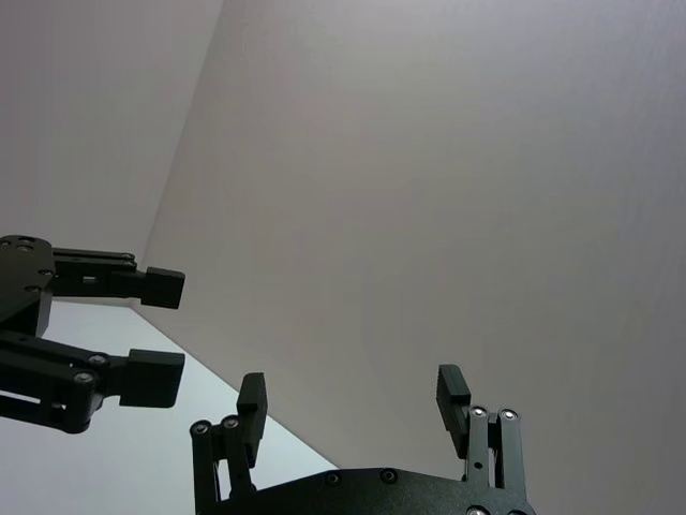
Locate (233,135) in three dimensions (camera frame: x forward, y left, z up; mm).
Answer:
(719, 182, 209)

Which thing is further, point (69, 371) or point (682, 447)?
point (682, 447)

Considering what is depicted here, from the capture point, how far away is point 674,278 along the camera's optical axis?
0.337 metres

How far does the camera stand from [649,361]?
13.35 inches

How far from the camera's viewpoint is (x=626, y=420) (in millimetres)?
343

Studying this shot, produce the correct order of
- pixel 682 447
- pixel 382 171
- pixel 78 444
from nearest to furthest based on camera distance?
pixel 682 447
pixel 78 444
pixel 382 171

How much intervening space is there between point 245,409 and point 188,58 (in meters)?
0.725

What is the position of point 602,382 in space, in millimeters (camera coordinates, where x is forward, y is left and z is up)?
(356, -224, -106)

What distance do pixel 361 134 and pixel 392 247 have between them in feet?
0.526

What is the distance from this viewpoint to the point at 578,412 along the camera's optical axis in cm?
36.4

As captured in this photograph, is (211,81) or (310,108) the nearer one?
(310,108)

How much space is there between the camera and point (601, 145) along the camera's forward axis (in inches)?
15.12

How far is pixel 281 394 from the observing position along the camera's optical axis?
0.574m

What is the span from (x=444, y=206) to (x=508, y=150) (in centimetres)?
8.7

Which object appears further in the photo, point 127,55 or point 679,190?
point 127,55

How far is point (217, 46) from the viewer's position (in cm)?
78.2

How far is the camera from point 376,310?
0.504 meters

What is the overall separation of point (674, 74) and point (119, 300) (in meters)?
0.866

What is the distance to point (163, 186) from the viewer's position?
2.526 ft

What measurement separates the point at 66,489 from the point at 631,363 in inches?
18.49

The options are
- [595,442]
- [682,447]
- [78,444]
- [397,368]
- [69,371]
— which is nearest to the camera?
[69,371]

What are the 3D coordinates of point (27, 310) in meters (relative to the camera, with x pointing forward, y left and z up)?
(0.144, 0.108, -0.018)

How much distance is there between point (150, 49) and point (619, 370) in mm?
750
